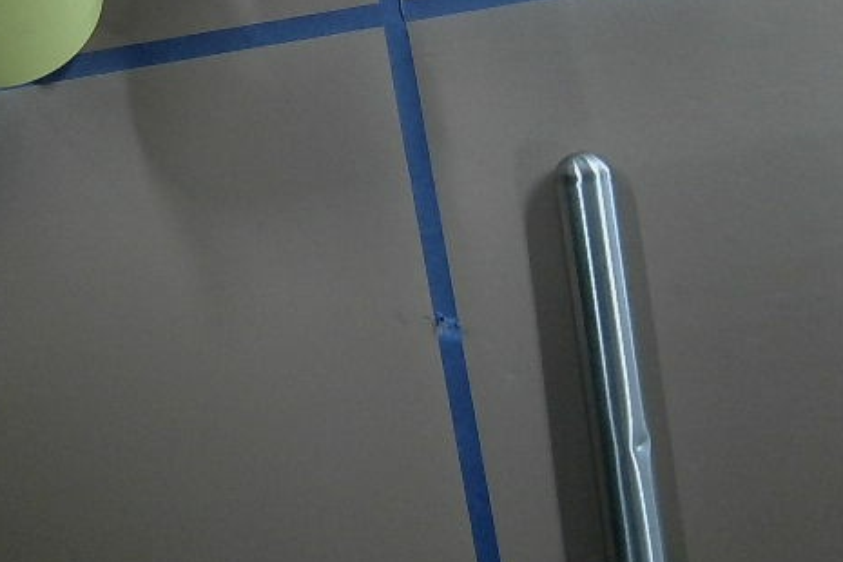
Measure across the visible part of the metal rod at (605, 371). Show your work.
Actual size ≈ 1.9 cm
Edges: (589, 374), (637, 367)
Size in pixels = √((637 − 589)² + (374 − 367)²) = 49 px
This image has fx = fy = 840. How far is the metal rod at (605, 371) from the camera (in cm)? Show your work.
Distance from the camera = focal length × actual size / size in pixels = 840 × 1.9 / 49 = 32.6 cm
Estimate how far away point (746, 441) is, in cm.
35.7
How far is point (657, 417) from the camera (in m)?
0.356
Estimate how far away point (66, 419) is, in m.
0.348
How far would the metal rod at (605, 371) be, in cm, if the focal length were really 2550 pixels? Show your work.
Distance from the camera = focal length × actual size / size in pixels = 2550 × 1.9 / 49 = 98.9 cm
